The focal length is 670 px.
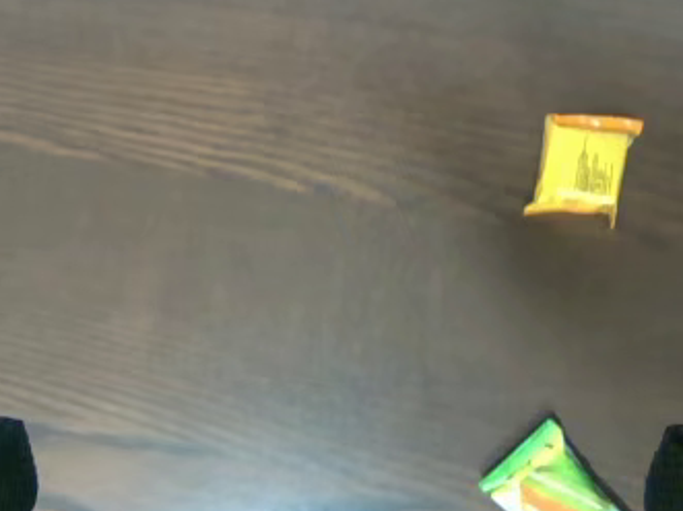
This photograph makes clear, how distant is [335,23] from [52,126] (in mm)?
232

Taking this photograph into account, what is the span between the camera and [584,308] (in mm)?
428

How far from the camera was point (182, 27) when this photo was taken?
1.713 ft

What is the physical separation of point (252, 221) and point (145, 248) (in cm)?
7.8

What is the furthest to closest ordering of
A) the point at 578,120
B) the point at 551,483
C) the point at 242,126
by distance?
the point at 242,126
the point at 578,120
the point at 551,483

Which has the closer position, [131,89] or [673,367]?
[673,367]

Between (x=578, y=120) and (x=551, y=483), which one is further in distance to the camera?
(x=578, y=120)

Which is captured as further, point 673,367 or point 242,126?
point 242,126

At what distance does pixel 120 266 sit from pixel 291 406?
15.6 centimetres

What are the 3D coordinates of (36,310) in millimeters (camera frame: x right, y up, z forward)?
(-213, -38, 466)

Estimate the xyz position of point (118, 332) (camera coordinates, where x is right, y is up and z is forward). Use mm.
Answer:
(-151, -52, 455)

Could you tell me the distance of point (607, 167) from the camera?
427 millimetres

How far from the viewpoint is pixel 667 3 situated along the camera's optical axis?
485 mm

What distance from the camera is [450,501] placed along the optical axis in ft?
1.33

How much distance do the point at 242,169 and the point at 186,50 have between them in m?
0.12

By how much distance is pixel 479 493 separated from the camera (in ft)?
1.32

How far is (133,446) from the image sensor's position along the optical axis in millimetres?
432

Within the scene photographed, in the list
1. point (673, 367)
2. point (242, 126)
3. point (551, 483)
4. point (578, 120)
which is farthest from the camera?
point (242, 126)

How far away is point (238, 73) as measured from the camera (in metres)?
0.51

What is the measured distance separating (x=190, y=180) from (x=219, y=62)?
0.10 meters

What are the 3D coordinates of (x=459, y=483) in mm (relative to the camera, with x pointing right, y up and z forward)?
(70, -135, 406)

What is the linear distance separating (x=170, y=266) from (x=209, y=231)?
1.42 inches

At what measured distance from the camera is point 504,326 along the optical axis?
0.43m
